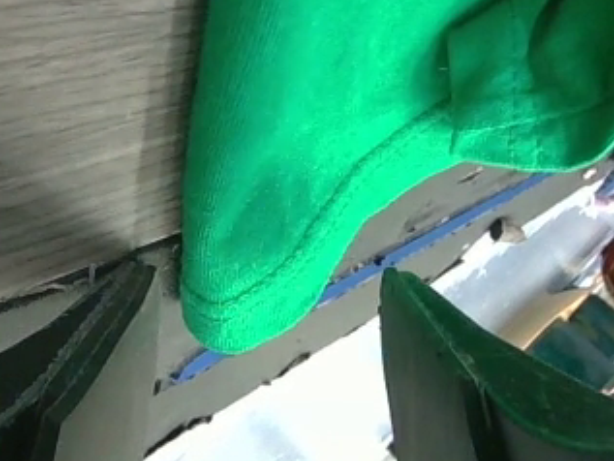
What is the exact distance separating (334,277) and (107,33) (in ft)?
0.515

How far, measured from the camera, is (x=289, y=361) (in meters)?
0.267

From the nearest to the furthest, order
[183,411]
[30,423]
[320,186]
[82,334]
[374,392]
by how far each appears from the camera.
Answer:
[30,423]
[82,334]
[320,186]
[183,411]
[374,392]

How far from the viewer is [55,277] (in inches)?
5.15

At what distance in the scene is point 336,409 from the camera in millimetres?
403

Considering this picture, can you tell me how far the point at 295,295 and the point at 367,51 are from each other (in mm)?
57

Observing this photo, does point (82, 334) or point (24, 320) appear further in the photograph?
point (24, 320)

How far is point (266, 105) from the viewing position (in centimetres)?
11.9

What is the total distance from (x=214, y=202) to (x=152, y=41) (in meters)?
0.036

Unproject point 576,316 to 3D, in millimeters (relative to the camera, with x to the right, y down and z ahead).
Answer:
(296, 94, 852)

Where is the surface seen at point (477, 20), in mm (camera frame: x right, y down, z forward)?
(36, -44, 158)

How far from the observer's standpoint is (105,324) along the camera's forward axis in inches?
4.12

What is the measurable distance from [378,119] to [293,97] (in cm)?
4.3

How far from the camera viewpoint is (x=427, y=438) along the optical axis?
100 mm

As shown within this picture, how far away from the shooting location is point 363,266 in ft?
0.837

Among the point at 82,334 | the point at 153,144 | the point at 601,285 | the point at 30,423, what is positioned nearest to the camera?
the point at 30,423

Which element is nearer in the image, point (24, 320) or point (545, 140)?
point (24, 320)

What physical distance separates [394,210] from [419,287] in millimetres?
116

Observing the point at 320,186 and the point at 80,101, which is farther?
the point at 320,186

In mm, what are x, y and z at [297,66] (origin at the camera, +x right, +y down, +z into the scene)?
(-2, -26, 119)

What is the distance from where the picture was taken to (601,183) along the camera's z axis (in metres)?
0.499

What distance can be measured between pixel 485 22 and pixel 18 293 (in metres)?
0.106

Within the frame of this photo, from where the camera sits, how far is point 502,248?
15.69 inches
